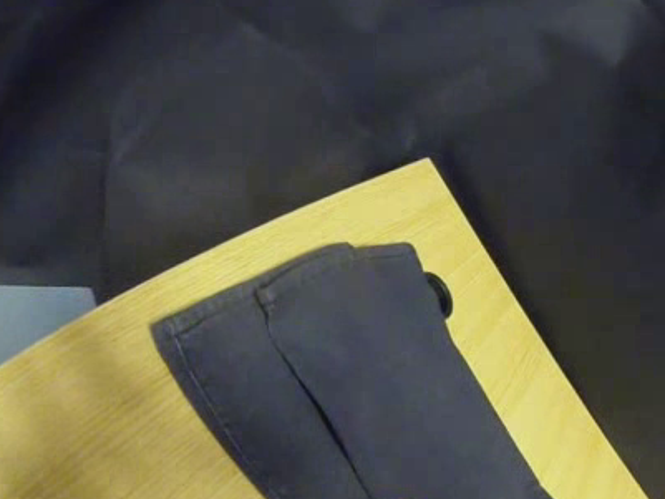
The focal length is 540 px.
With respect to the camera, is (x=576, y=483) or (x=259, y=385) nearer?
(x=259, y=385)

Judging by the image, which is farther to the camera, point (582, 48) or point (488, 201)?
point (488, 201)

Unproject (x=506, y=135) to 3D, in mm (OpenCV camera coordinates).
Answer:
(210, -168, 634)

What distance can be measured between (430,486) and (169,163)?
2.062 feet

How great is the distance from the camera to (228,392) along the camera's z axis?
35.8 cm

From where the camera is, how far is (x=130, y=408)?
0.314 metres

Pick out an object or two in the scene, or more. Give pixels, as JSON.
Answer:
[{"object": "wooden table", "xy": [47, 468]}]

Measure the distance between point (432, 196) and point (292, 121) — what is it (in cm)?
24.4

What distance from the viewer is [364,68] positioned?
68.8 cm

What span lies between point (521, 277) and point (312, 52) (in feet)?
1.513

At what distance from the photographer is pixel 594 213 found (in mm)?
579

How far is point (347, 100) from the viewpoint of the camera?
2.401ft

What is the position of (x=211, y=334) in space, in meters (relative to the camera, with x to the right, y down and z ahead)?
(-0.089, 0.063, 0.369)

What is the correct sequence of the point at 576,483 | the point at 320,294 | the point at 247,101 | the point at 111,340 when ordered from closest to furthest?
the point at 111,340
the point at 320,294
the point at 576,483
the point at 247,101

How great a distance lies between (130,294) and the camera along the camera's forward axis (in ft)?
1.153

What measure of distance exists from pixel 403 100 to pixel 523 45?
0.186 meters

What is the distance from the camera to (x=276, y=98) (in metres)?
0.736

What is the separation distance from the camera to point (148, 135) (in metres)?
0.759
